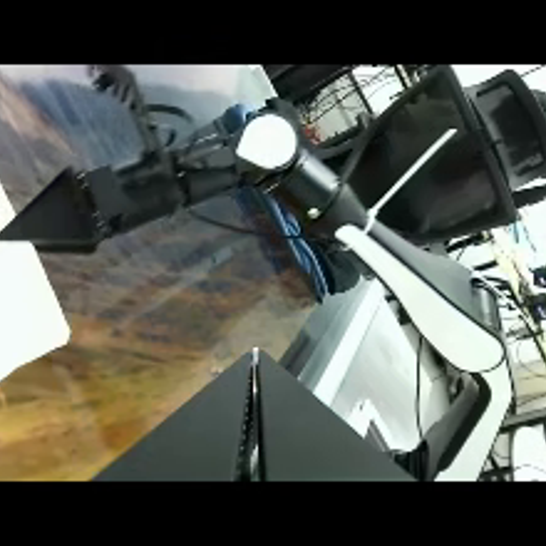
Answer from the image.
checking depth order, the surface at [137, 304] or the surface at [544, 393] nearer the camera?
the surface at [137, 304]
What distance separates the surface at [457, 450] from the camera?
~0.731 m
What depth does the camera see the surface at [174, 338] at?
~0.692 m
